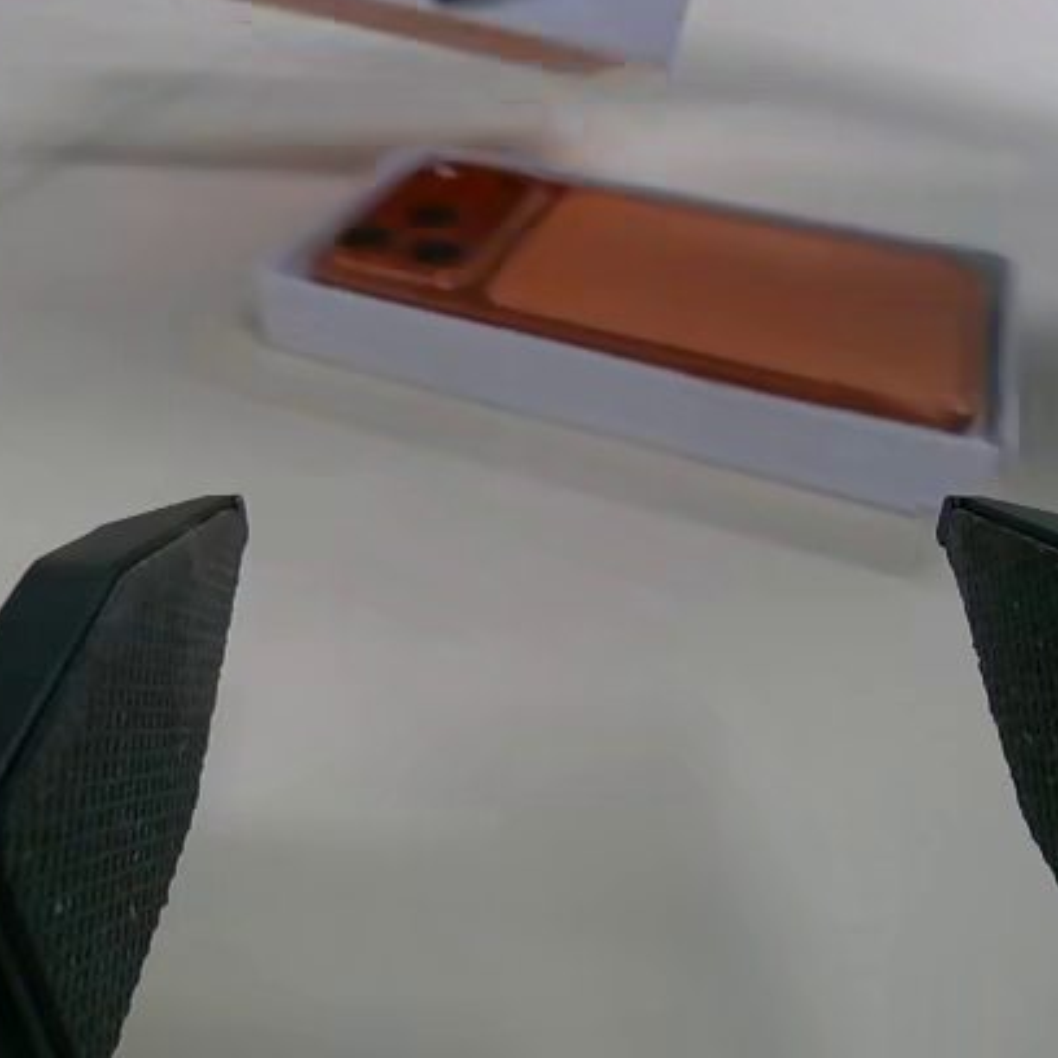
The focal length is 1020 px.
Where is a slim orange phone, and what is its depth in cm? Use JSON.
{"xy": [579, 247], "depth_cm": 25.9}
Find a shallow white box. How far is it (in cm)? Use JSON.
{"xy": [849, 455], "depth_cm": 21.3}
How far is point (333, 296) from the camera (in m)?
0.240
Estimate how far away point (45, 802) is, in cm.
6.1
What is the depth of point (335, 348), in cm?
24.5
